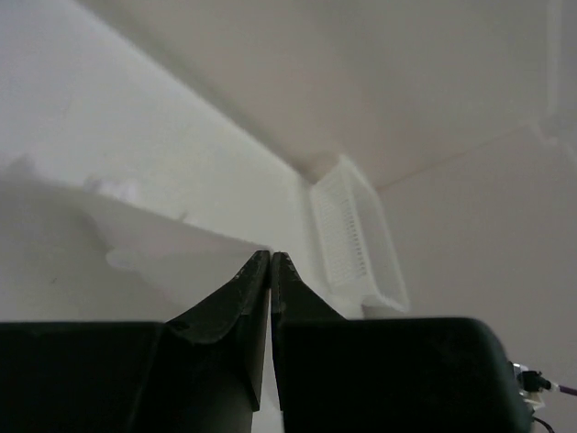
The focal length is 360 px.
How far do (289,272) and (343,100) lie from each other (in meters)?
0.626

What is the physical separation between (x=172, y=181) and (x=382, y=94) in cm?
43.7

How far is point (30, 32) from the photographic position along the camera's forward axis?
1.203ft

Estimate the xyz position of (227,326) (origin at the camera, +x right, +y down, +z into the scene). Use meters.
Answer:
(-0.013, 0.023, 0.074)

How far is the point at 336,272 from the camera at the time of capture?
758 mm

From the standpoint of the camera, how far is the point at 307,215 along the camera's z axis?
31.65 inches

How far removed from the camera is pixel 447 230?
0.879m

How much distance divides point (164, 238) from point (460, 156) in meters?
0.783

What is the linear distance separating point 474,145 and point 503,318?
0.405 m

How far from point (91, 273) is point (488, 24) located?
66.6 centimetres

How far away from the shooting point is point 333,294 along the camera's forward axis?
75.8cm

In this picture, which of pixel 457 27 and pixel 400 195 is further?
pixel 400 195

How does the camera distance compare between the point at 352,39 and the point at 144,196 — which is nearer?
the point at 144,196

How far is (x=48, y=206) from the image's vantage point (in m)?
0.314

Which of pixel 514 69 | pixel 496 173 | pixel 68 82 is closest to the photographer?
pixel 68 82

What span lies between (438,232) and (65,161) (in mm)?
810

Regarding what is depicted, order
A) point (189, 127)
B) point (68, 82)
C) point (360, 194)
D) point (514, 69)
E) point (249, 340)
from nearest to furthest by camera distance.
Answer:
point (249, 340) → point (68, 82) → point (189, 127) → point (514, 69) → point (360, 194)

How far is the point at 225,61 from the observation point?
1.887ft

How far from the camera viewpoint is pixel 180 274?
0.416 m

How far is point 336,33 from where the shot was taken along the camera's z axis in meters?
0.555

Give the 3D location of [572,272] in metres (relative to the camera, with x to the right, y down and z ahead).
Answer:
(0.565, 0.110, 0.713)

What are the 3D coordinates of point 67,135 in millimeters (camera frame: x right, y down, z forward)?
(-226, -83, 358)

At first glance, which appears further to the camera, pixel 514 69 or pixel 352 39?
pixel 514 69
